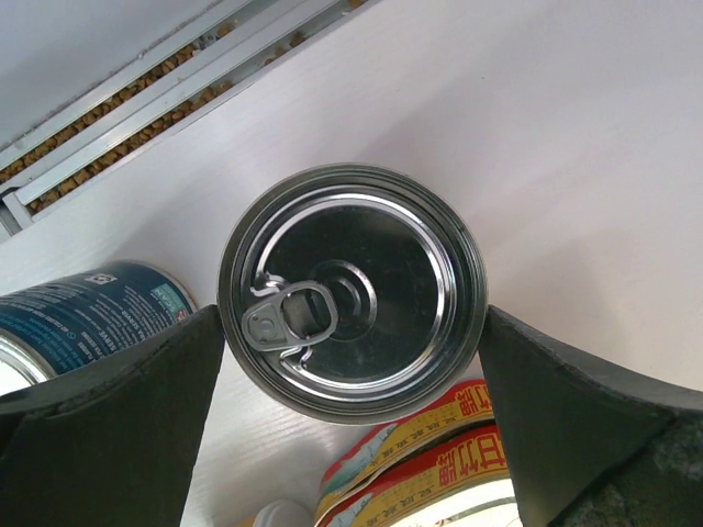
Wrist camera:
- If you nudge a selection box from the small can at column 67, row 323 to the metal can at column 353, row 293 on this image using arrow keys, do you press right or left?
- Right
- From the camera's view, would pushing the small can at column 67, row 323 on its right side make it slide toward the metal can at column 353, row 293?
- No
